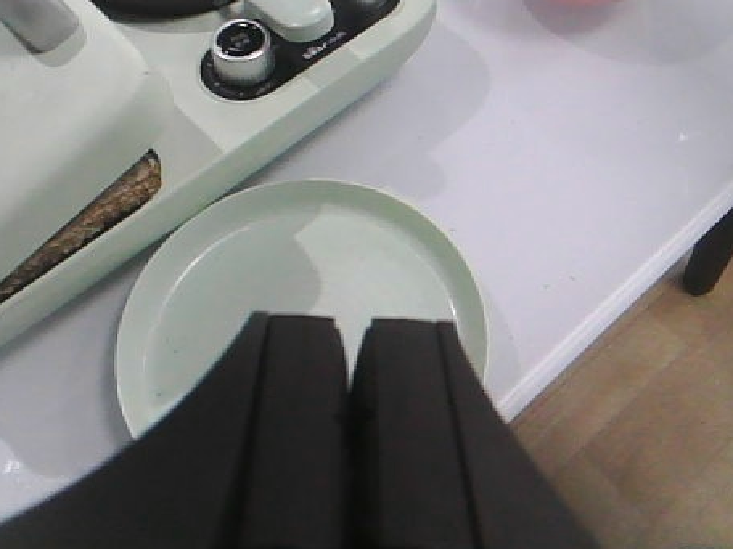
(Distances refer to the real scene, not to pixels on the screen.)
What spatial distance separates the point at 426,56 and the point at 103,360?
274 millimetres

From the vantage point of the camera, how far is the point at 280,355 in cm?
10.5

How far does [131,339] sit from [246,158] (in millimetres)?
110

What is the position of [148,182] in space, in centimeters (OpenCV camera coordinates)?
(-10.6, -4.5, 37.9)

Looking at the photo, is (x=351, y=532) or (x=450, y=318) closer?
(x=351, y=532)

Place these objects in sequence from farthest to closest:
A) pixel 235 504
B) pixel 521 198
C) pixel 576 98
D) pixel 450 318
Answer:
pixel 576 98, pixel 521 198, pixel 450 318, pixel 235 504

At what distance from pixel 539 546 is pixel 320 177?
402 mm

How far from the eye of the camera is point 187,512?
0.072 meters

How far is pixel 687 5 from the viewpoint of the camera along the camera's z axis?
52.4 centimetres

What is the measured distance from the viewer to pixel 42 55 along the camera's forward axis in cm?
34.1

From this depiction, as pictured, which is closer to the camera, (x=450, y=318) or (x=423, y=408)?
(x=423, y=408)

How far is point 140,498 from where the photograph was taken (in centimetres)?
7.3

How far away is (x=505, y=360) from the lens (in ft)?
1.339

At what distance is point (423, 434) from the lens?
89mm

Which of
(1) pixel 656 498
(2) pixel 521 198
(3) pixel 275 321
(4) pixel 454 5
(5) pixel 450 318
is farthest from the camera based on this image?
(1) pixel 656 498

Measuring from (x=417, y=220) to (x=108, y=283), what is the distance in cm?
17.2

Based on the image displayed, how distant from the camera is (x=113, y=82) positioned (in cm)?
33.4

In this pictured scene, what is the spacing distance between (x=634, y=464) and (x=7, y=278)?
103.5cm

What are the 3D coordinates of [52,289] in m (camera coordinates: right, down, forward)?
(-0.150, 0.007, 0.379)

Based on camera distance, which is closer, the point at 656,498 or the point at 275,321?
the point at 275,321

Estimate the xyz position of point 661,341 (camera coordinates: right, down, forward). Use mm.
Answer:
(465, 103, 1274)

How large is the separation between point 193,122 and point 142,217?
60 mm

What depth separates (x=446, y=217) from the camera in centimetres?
45.0
